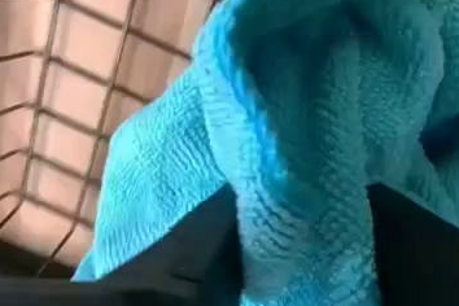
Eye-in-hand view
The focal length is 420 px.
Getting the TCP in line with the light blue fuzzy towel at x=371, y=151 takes 0.5 inches right and 0.8 inches up.
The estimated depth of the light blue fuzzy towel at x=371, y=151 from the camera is 3.5 inches.
